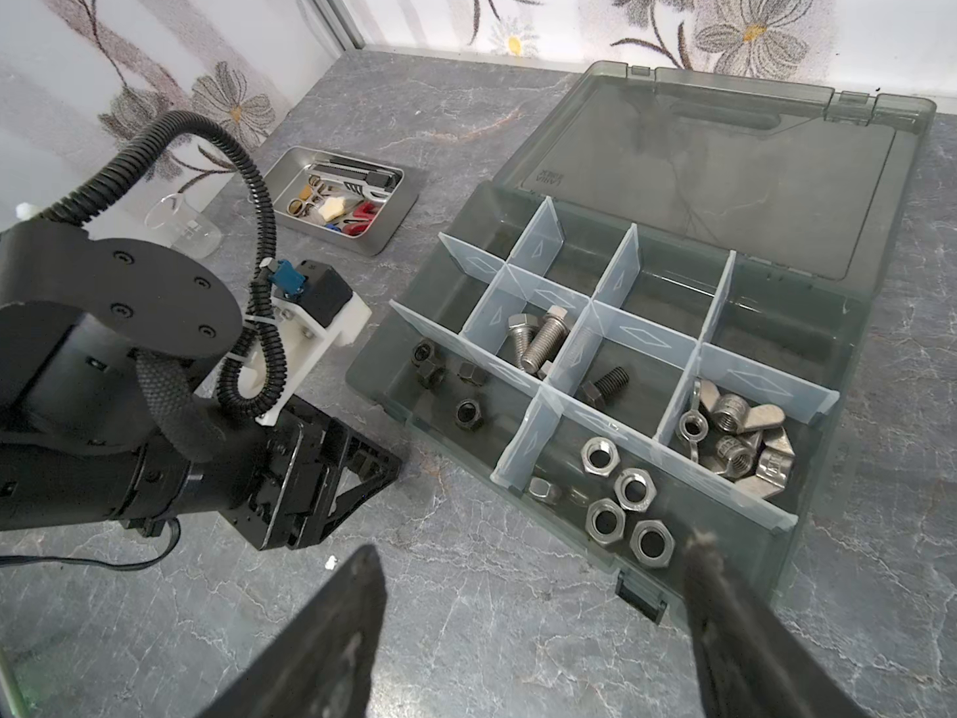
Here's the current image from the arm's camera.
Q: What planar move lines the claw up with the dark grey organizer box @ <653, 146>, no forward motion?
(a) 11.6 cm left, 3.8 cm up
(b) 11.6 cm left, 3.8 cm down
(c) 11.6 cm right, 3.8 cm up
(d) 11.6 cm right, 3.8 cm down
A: c
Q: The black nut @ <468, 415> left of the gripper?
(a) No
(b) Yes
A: b
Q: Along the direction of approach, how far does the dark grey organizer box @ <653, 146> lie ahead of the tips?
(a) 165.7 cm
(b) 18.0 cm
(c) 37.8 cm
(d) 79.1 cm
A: c
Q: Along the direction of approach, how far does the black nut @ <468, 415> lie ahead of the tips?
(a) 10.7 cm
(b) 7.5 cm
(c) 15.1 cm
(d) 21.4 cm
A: d
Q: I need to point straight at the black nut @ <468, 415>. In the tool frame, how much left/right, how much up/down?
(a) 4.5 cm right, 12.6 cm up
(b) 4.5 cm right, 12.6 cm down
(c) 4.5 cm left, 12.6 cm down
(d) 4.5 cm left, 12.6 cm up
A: c
